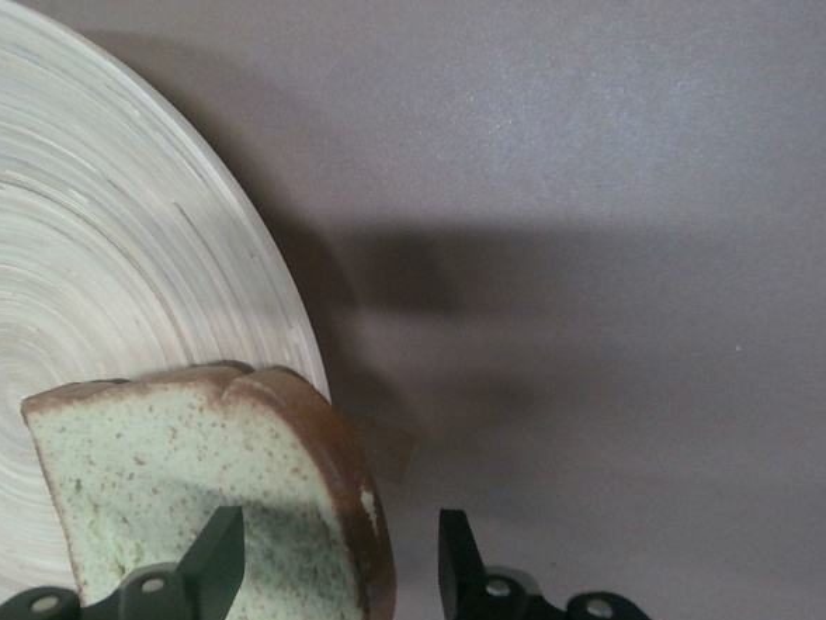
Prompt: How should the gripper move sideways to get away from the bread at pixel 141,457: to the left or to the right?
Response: Right

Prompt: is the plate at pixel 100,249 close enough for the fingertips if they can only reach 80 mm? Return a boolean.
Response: False

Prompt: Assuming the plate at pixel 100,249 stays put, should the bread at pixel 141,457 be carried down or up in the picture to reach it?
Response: Up

